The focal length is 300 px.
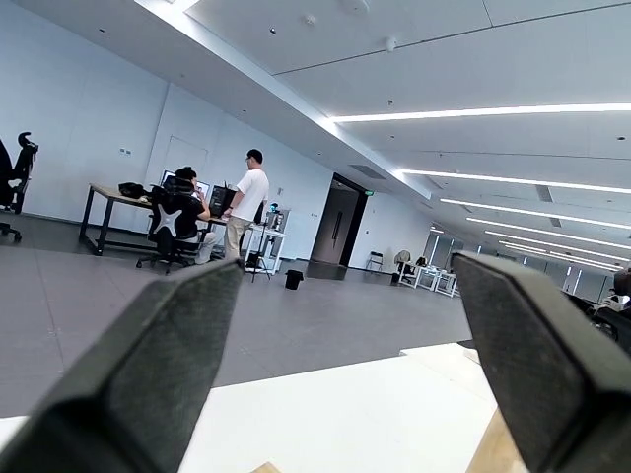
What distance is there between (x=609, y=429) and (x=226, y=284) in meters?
0.086

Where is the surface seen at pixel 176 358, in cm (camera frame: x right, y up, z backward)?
(-3.4, -2.3, -6.5)

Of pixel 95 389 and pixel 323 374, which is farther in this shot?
pixel 323 374

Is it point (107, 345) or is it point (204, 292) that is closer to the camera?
point (107, 345)

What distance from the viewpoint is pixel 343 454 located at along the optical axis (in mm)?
402

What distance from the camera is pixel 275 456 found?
1.198ft

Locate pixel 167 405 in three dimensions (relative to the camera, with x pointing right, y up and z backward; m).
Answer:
(-0.034, -0.032, -0.061)

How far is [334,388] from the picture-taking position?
0.549m

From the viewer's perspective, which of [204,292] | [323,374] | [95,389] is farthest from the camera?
[323,374]

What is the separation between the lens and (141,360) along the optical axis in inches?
2.20

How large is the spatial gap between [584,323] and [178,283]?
82 millimetres

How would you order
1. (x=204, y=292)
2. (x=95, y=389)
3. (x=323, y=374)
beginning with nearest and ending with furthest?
1. (x=95, y=389)
2. (x=204, y=292)
3. (x=323, y=374)

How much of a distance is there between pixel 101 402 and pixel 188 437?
2.9cm

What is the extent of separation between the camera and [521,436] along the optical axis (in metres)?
0.063

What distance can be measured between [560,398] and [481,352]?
0.091ft

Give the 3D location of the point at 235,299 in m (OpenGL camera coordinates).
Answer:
(-0.031, -0.015, -0.094)

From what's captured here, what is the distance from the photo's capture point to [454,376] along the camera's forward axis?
787 millimetres

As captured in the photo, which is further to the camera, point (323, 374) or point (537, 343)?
point (323, 374)

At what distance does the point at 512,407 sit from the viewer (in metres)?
0.066

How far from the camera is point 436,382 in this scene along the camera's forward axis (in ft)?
2.355

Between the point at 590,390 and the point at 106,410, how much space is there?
0.077 metres

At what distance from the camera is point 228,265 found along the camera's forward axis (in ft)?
0.288

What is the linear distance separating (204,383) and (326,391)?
0.509 meters
